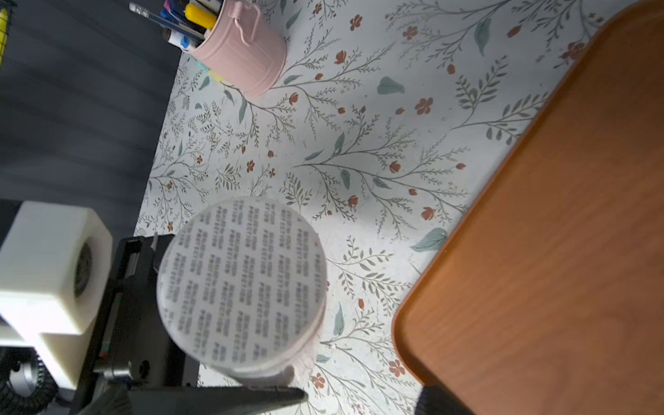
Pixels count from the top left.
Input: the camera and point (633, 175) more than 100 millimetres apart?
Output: Yes.
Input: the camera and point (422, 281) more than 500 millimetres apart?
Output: No.
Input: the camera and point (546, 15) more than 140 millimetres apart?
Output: Yes.
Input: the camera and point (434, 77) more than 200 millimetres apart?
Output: Yes.
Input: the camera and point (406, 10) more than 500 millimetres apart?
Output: No.
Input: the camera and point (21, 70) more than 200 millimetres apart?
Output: Yes.
